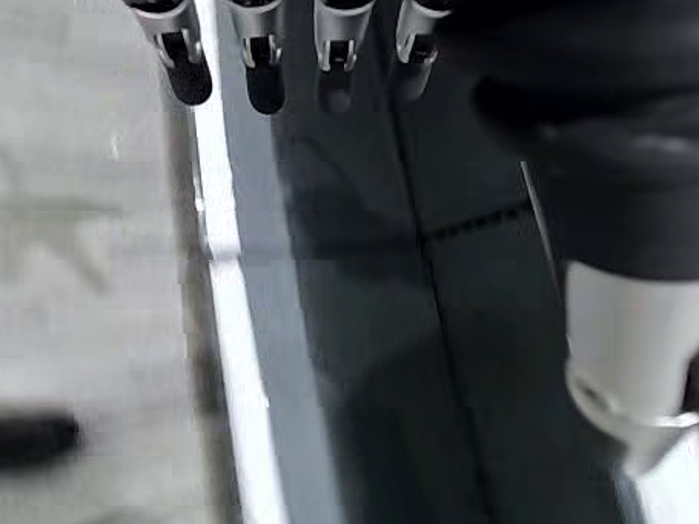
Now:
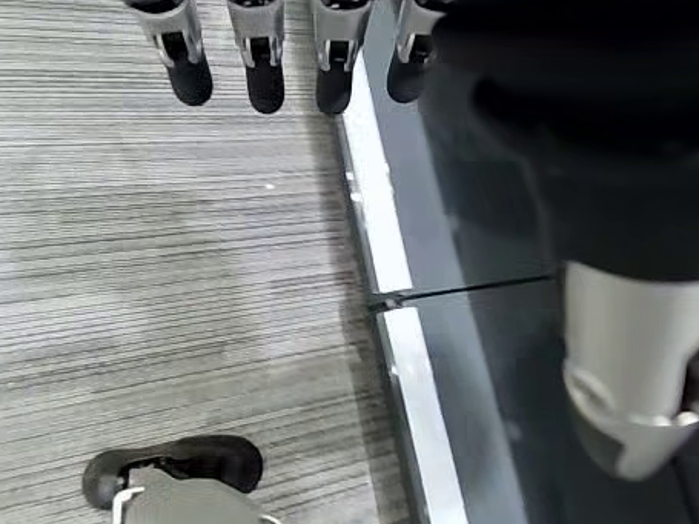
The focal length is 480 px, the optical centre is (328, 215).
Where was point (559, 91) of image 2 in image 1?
on the gripper
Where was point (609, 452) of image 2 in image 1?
on the gripper
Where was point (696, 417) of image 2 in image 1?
on the gripper
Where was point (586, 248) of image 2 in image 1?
on the gripper
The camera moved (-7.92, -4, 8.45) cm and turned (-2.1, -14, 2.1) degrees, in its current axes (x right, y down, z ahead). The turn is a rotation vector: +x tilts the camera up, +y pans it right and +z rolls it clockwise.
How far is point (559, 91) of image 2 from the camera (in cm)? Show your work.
Same point in image 1: it moves with the camera, so can't triangulate
Depth by eye ≈ 4.7 cm
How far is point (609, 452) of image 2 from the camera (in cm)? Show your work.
Same point in image 1: it moves with the camera, so can't triangulate
Depth by eye ≈ 7.5 cm
